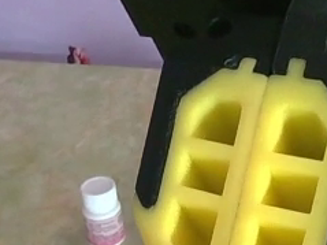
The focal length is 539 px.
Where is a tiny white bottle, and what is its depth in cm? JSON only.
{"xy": [101, 214], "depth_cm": 39.6}
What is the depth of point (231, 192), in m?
0.11
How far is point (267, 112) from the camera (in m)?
0.11
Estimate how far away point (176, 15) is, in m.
0.14
